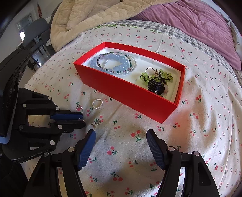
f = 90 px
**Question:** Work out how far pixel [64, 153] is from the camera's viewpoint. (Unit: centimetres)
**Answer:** 6.4 cm

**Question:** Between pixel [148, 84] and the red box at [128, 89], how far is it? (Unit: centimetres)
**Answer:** 3.2 cm

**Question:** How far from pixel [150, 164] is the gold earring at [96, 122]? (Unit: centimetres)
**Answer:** 10.1 cm

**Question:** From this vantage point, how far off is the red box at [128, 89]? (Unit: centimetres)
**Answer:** 11.6 cm

